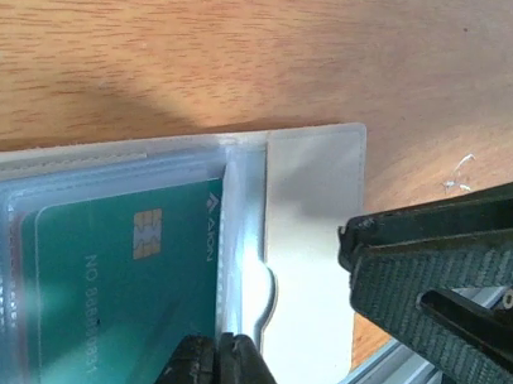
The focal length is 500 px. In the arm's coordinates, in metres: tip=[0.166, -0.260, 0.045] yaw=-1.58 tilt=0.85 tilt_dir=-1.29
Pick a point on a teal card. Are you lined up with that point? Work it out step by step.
Teal card: pixel (120, 269)
Going straight down, the gripper lands at: (137, 319)
Offset right in the image ≈ -0.004 m
Offset up in the image ≈ 0.014 m
Image right, in the arm's axes = (cos(yaw), sin(yaw)) = (cos(-1.58), sin(-1.58)) = (-0.009, -1.000)
Image up, in the arm's axes = (-sin(yaw), cos(yaw)) = (1.000, -0.009)
Move = offset right × image right + offset up × image up = -0.004 × (-0.009, -1.000) + 0.014 × (1.000, -0.009) = (0.014, 0.004) m
Goal = tip + move = (0.166, -0.260) + (0.014, 0.004) = (0.180, -0.256) m
Length of the move = √(0.014² + 0.004²) = 0.015 m
Lined up (within 0.02 m)? 0.015 < 0.02, so yes
